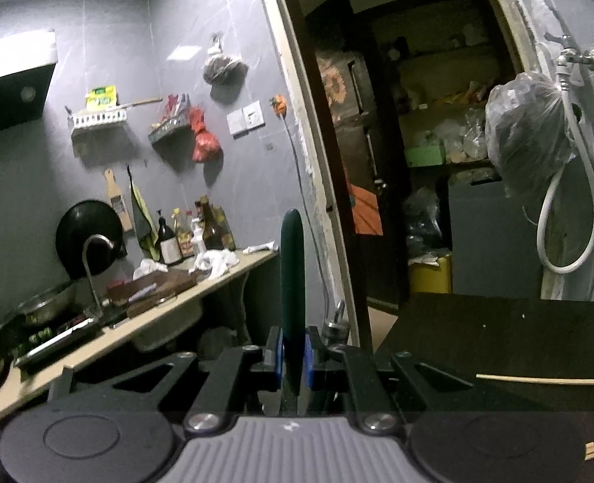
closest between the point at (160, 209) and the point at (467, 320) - The point at (467, 320).
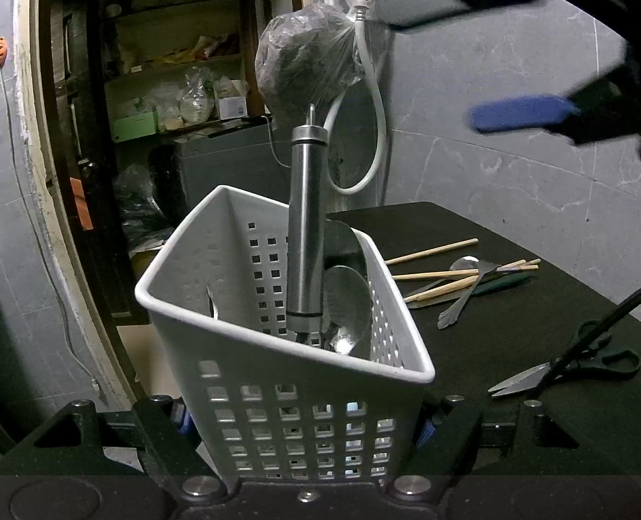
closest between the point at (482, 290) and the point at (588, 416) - The point at (588, 416).
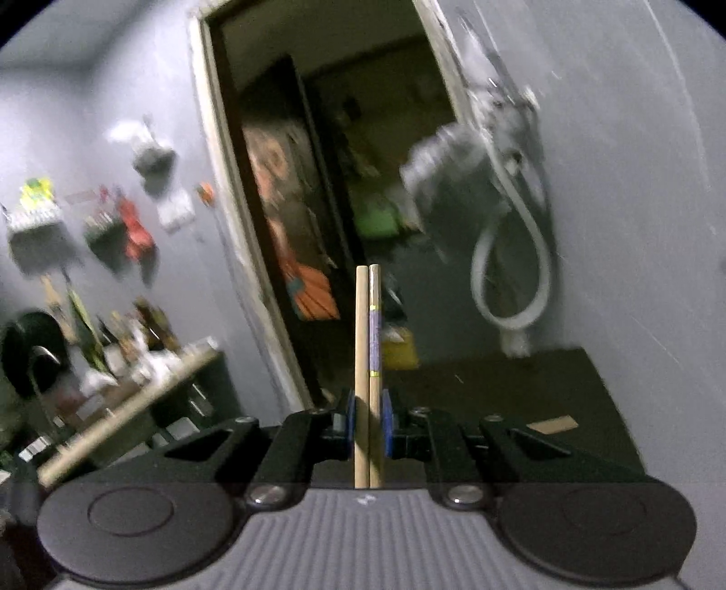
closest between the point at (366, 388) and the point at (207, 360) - The point at (366, 388).
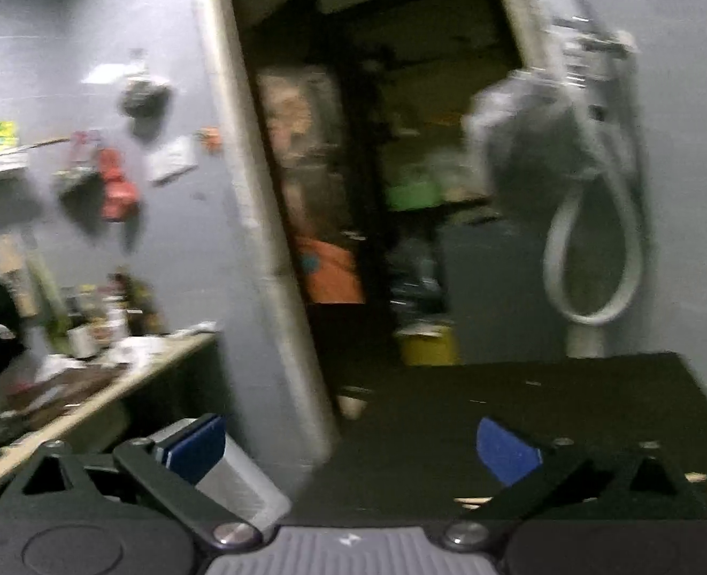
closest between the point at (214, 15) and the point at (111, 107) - The point at (214, 15).
